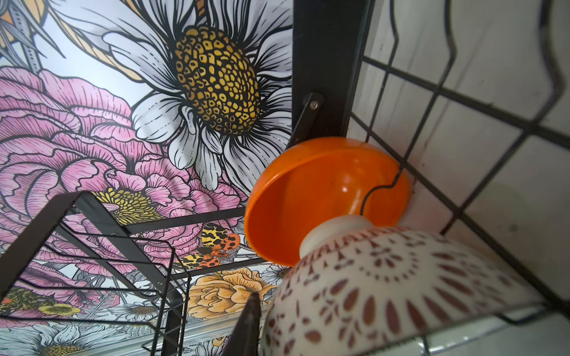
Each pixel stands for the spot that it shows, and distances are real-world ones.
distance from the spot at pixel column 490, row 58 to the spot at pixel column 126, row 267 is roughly 20.1 inches
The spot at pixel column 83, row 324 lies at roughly 19.0 inches from the camera.
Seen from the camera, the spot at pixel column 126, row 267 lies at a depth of 14.9 inches.
